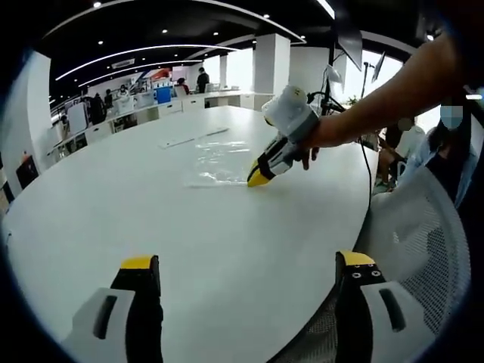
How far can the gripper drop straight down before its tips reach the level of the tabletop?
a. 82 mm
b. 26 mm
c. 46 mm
a.
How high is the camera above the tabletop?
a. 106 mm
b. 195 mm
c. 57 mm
b.
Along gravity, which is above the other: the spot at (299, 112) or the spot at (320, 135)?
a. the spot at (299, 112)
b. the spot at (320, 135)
a.
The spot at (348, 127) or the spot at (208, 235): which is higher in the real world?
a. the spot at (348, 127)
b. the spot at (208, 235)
a.
